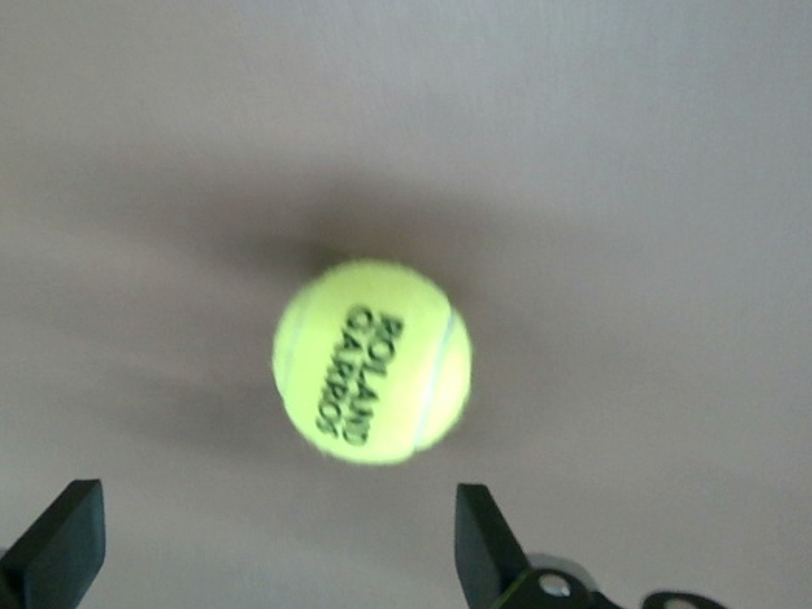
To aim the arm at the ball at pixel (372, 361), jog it 2.6 cm right and 3.1 cm up.
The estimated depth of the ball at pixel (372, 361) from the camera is 18.7 cm.
